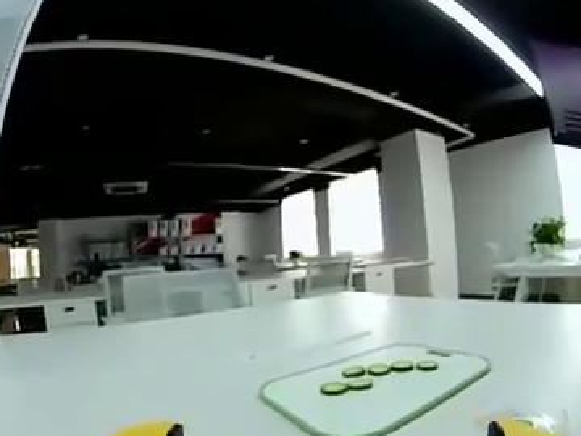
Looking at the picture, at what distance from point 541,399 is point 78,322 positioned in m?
2.413

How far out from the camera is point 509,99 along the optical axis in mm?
3511

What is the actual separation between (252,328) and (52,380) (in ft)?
1.661

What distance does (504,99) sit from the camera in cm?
353.4

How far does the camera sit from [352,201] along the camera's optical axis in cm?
593.9

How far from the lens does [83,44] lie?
6.544ft

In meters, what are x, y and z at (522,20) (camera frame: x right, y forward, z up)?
(1.849, 2.032, 1.772)

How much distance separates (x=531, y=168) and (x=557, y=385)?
4.952 metres

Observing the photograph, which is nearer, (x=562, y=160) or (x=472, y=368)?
(x=472, y=368)

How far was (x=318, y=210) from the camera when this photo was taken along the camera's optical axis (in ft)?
19.564

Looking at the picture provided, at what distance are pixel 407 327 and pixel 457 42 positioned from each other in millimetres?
3069

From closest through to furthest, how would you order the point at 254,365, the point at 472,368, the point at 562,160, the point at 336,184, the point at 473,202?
1. the point at 472,368
2. the point at 254,365
3. the point at 562,160
4. the point at 473,202
5. the point at 336,184

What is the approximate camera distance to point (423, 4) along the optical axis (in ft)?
7.360

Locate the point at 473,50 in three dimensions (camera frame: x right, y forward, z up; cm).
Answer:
(172.9, 274.0, 172.7)

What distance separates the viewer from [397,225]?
470.8 centimetres

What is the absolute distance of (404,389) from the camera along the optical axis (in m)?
0.348

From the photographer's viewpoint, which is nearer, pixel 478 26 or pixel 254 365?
pixel 254 365
